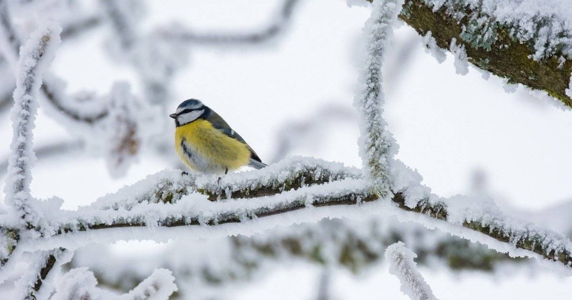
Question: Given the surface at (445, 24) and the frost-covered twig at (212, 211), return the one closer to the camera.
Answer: The frost-covered twig at (212, 211).

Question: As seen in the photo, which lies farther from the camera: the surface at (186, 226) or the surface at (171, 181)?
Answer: The surface at (171, 181).

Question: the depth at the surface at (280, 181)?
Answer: About 80.3 centimeters.

